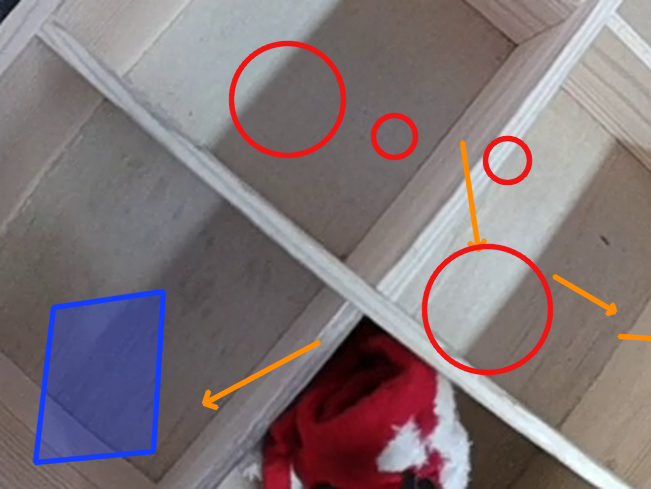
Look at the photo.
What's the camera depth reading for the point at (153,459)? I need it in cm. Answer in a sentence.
Its depth is about 15cm.
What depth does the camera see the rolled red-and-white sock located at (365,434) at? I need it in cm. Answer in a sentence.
The camera is 11cm from the rolled red-and-white sock located at (365,434).
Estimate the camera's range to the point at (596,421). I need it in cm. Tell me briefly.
Approximately 14cm.
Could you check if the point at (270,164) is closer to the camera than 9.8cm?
no
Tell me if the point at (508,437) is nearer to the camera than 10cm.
no
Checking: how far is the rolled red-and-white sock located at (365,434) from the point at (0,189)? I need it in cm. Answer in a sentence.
That's roughly 9cm.
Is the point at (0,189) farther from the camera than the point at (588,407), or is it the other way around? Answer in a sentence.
The point at (588,407) is more distant.
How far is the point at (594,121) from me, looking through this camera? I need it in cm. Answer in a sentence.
It's 15cm away.
